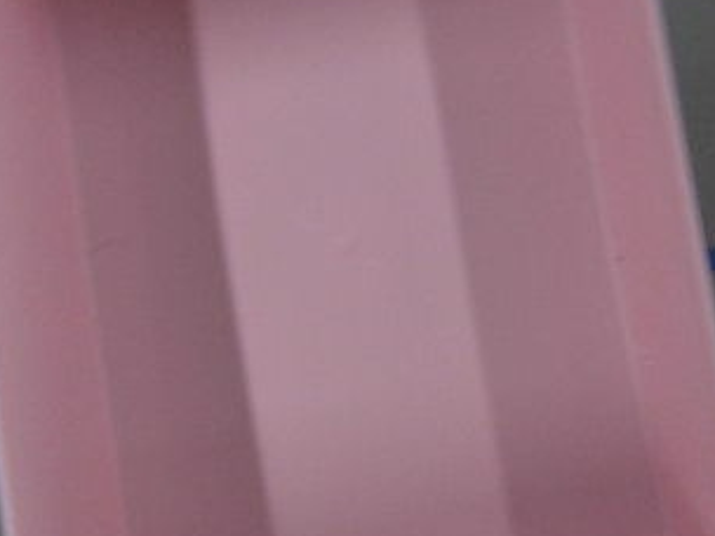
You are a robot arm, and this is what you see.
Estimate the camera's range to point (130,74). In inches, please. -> About 18.5 inches from the camera.
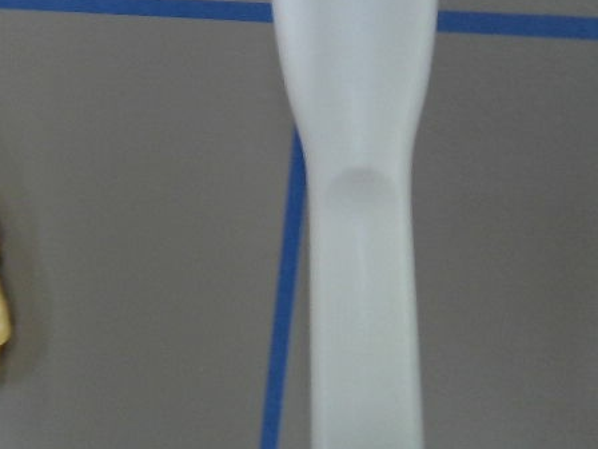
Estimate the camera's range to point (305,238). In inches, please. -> About 12.9 inches from the camera.
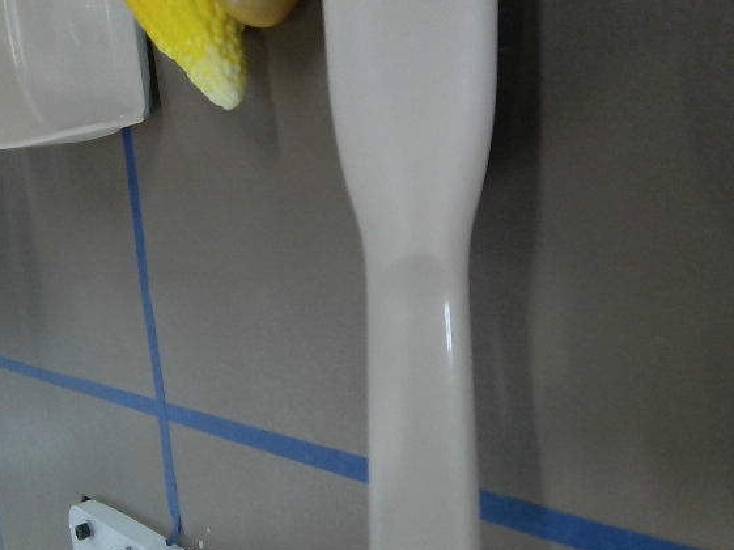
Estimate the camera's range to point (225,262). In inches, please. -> About 10.8 inches from the camera.
